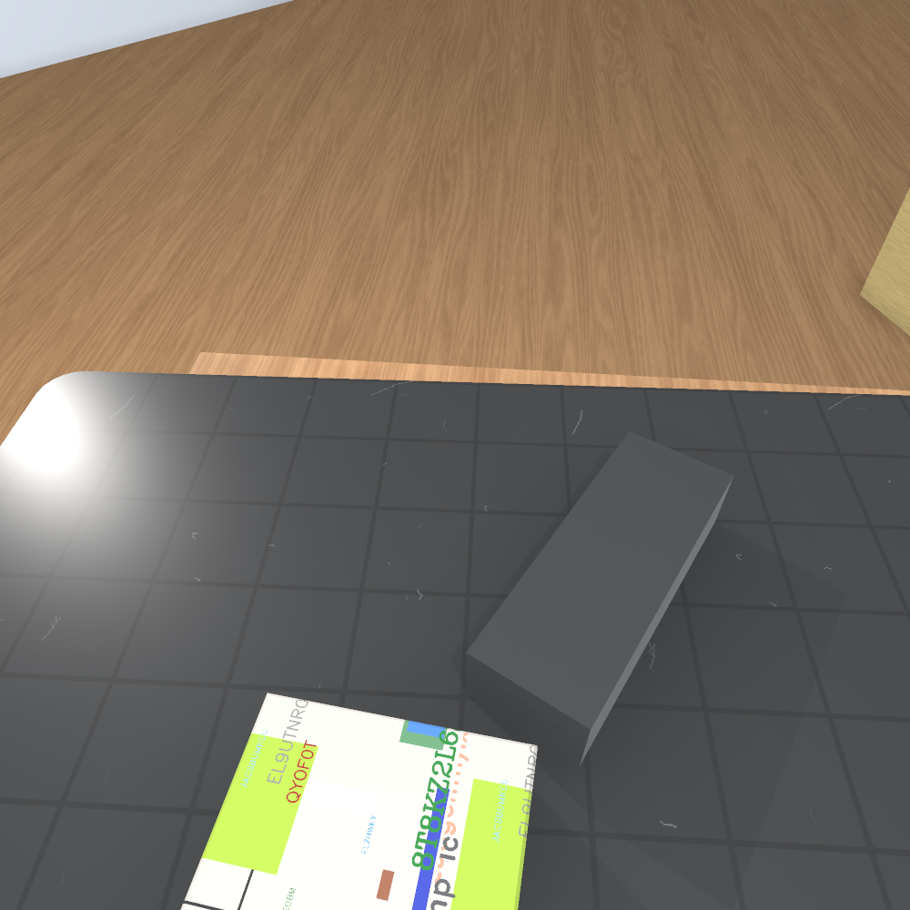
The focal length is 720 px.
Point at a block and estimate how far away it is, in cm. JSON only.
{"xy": [595, 595], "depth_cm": 20.7}
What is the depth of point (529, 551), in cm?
24.8
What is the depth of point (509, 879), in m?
0.15
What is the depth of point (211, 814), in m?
0.19
